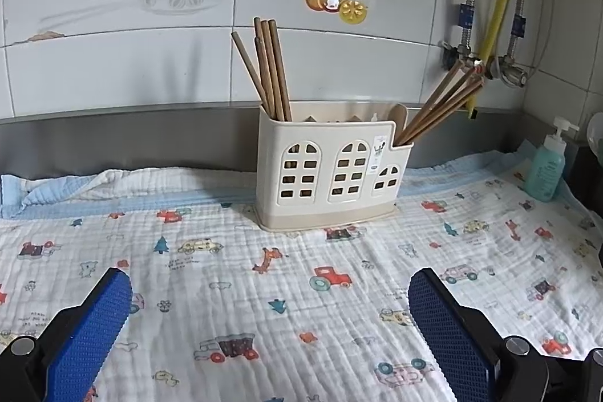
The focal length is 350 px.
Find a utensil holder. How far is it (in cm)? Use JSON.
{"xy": [327, 170], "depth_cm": 39.7}
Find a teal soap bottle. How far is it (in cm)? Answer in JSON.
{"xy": [546, 170], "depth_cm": 50.6}
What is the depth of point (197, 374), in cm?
24.8
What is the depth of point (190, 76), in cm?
46.7
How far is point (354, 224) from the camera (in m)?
0.446
